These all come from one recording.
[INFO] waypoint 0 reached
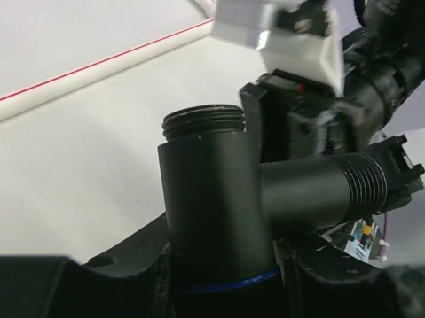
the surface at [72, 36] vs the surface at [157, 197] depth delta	6.7 centimeters
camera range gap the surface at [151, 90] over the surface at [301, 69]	30.2 centimeters
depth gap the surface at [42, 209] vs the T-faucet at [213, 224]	27.1 centimeters
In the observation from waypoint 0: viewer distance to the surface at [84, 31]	49.4 centimeters
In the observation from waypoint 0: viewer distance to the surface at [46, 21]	47.0 centimeters
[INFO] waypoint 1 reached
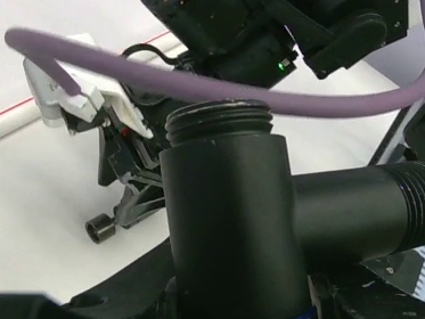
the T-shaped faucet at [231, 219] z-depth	7.7 centimeters
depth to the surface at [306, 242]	8.7 centimeters
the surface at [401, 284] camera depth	49.9 centimeters
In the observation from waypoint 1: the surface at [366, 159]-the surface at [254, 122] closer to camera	The surface at [254, 122]
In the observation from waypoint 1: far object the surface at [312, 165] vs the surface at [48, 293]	The surface at [312, 165]
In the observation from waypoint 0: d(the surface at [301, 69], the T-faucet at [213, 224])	14.5 centimeters
